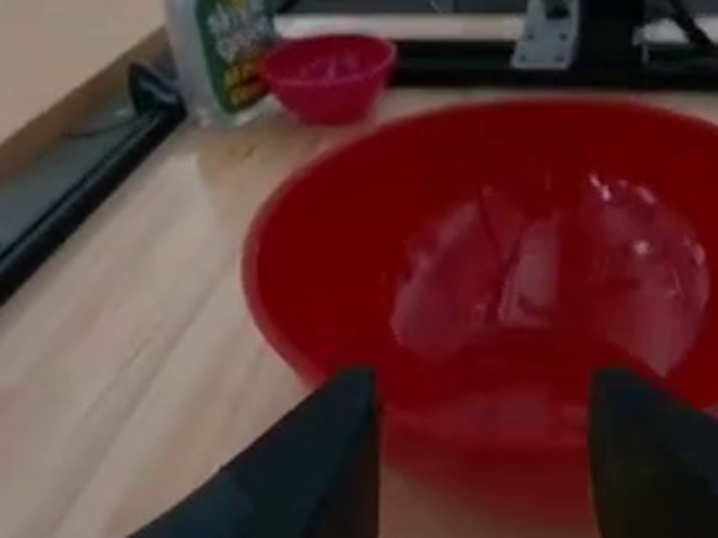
Based on the photo, is the red bowl at pixel (325, 71) narrow enough to grip with fingers that open to 0.07 metres?
=> No
Say right or left: which way should the bottle move to be centred horizontally in this photo?
=> Right
What should the robot do to move the bottle at pixel (220, 19) to where the red bowl at pixel (325, 71) is? Give the distances along the camera's left/right, up/down and forward/back.
=> Right: 0.078 metres, down: 0.031 metres, forward: 0.054 metres
